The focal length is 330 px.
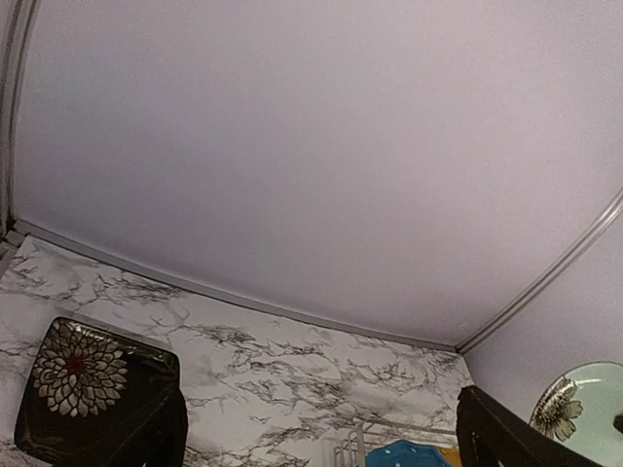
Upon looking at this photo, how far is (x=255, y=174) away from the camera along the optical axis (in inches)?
18.17

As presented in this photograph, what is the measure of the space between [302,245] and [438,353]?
54.1cm

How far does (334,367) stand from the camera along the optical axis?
59.8 centimetres

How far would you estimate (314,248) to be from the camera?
1.868ft

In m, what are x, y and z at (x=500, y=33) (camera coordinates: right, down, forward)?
(0.270, -0.304, 0.366)

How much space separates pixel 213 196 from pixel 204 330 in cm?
21.7

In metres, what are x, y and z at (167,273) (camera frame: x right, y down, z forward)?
(-0.263, 0.059, 0.537)

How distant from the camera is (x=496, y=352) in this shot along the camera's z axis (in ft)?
2.726

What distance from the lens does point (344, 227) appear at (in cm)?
55.1

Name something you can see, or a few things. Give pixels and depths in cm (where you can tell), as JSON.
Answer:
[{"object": "blue plate", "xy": [404, 455]}, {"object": "black plate", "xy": [83, 390], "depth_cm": 30.8}]

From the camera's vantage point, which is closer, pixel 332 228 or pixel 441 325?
pixel 332 228

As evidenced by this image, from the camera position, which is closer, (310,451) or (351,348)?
(310,451)

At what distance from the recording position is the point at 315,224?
53.7 cm

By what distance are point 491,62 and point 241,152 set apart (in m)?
0.394

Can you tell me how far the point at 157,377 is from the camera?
381 mm

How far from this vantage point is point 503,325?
2.772 feet

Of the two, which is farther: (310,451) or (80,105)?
(310,451)

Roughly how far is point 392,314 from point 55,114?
29.86 inches
